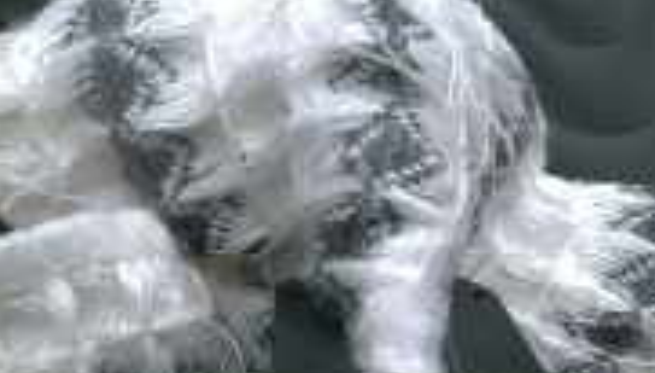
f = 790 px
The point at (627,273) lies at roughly 11.3 cm from the camera.
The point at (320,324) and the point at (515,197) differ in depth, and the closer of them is the point at (320,324).
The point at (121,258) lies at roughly 9.7 cm from the camera.
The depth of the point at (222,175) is 9.7 cm.
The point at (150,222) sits 9.9 cm from the camera.
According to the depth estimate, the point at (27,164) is 10.3 cm from the camera.
